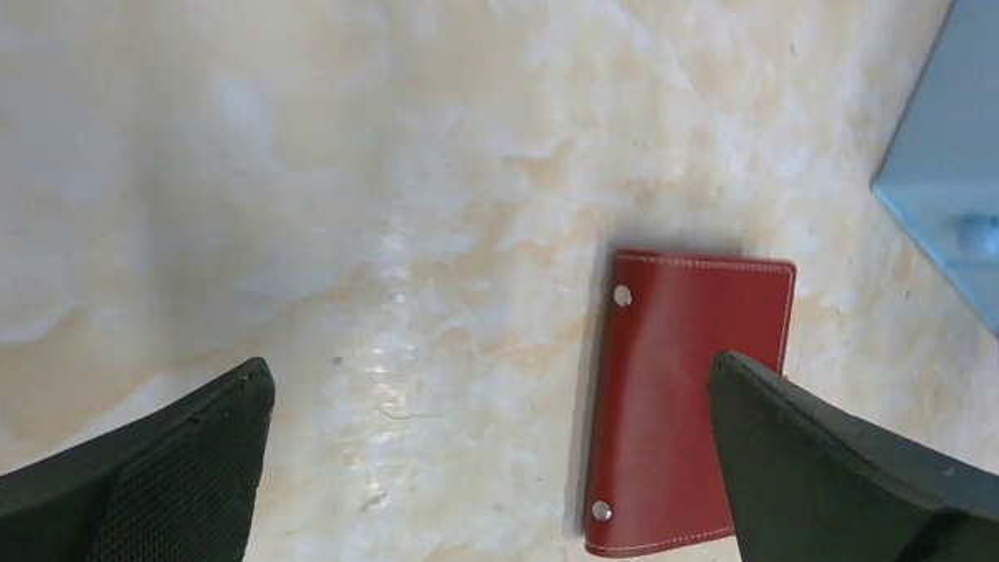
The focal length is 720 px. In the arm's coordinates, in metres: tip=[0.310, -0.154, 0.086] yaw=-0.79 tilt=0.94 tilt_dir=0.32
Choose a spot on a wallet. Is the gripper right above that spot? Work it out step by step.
Wallet: at (702, 306)
Where the gripper would land: (376, 333)
Offset right in the picture: about 0.113 m
Offset up in the picture: about 0.003 m
Picture right, in the arm's axes = (cos(yaw), sin(yaw)) = (cos(-0.79), sin(-0.79)) = (0.704, -0.710)
Picture up, in the arm's axes = (-sin(yaw), cos(yaw)) = (0.710, 0.704)
Move = offset right * picture right + offset up * picture up = 0.113 * (0.704, -0.710) + 0.003 * (0.710, 0.704) = (0.082, -0.078) m
Target = tip + move = (0.310, -0.154) + (0.082, -0.078) = (0.392, -0.232) m
Length of the move = sqrt(0.082^2 + (-0.078)^2) = 0.113 m
Lined up (within 0.02 m)? 0.113 >= 0.02, so no
